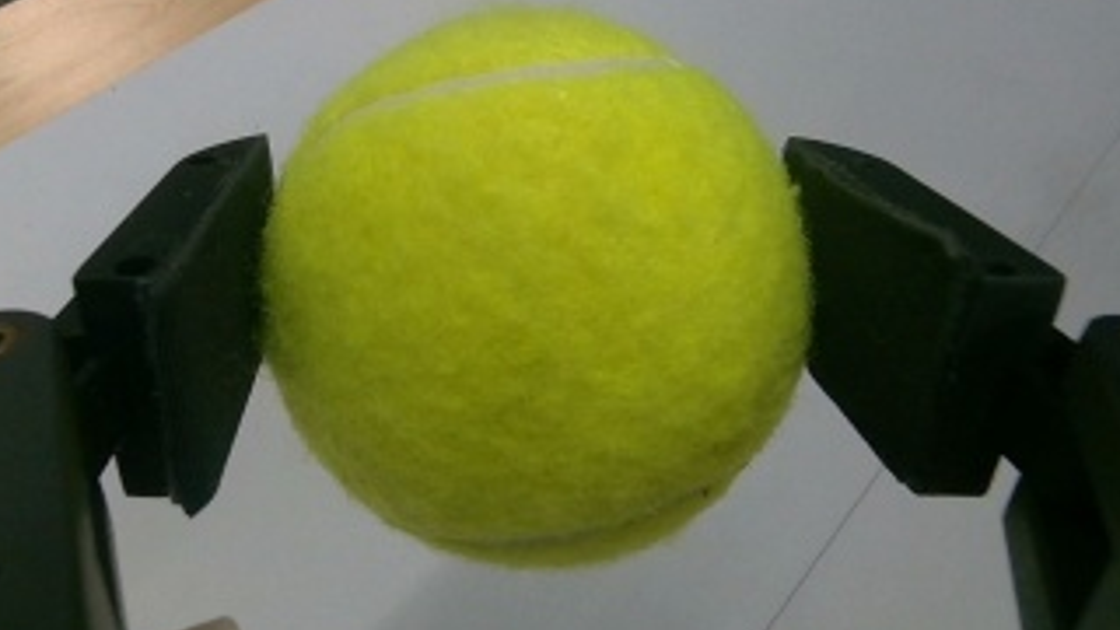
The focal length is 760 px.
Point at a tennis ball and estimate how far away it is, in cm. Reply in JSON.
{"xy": [537, 285], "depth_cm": 6.0}
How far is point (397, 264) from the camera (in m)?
0.063
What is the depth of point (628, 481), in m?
0.064
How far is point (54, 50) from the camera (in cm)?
34.2
